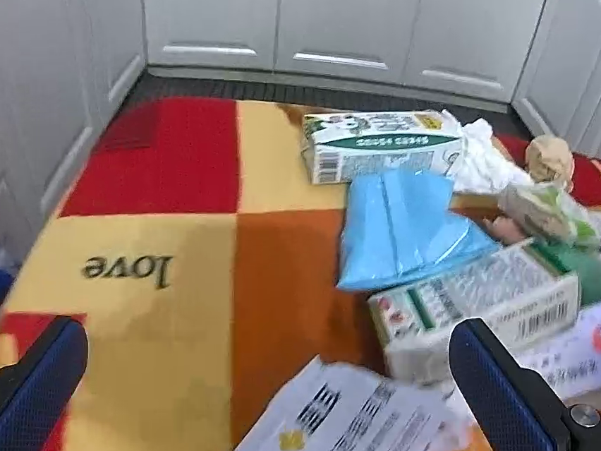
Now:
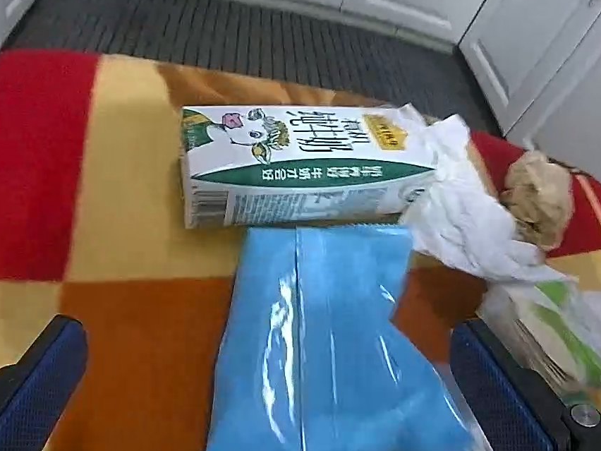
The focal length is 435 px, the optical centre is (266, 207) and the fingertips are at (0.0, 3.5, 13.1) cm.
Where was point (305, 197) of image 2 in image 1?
[384, 158]
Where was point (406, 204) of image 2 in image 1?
[448, 165]
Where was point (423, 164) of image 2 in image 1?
[454, 135]
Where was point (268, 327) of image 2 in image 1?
[371, 214]
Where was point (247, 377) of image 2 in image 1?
[361, 237]
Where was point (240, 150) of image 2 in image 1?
[343, 131]
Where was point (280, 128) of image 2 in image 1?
[364, 121]
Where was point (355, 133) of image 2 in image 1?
[409, 122]
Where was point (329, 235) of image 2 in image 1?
[400, 172]
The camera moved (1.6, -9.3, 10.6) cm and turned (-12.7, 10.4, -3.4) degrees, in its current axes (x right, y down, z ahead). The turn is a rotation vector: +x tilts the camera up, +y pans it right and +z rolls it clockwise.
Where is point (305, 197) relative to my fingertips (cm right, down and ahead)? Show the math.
Same point in image 1: (384, 158)
Lens distortion: small
Corrected for the turn = (384, 158) rotated by (12.7, -10.4, 3.4) degrees = (311, 64)
Parallax in y = 64 − 197 = -133 px
Pixels from centre = 64 − 207 = -143 px
Depth = (focal length × move down − pixels from centre × move ahead) ÷ parallax = (435 × (-9.3) − (-143) × 10.6) ÷ (-133) = (-4045.5 − (-1515.8)) ÷ (-133) = -2529.7 ÷ (-133) = 19.0 cm
Right of the camera = (x − centre x) × depth ÷ focal length = (305 − 266) × 19.0 ÷ 435 = 1.7 cm
Down from the camera = (y − centre y) × depth ÷ focal length = (197 − 207) × 19.0 ÷ 435 = -0.4 cm
From the fingertips = (right, down, depth) − fingertips = (1.7, -0.4, 19.0) − (0.0, 3.5, 13.1) = (1.7, -3.9, 5.9) cm
Between the fingers? no
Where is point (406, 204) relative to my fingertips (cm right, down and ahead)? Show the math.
Same point in image 1: (448, 165)
Lens distortion: large, but it mostly cancels out here
Corrected for the turn = (448, 165) rotated by (12.7, -10.4, 3.4) degrees = (371, 78)
Parallax in y = 78 − 204 = -126 px
Pixels from centre = 78 − 207 = -129 px
Depth = (focal length × move down − pixels from centre × move ahead) ÷ parallax = (435 × (-9.3) − (-129) × 10.6) ÷ (-126) = (-4045.5 − (-1367.4)) ÷ (-126) = -2678.1 ÷ (-126) = 21.3 cm
Right of the camera ≈ 7.1 cm
Down from the camera ≈ -0.2 cm
From the fingertips = (right, down, depth) − fingertips = (7.1, -0.2, 21.3) − (0.0, 3.5, 13.1) = (7.1, -3.7, 8.2) cm
Between the fingers? no
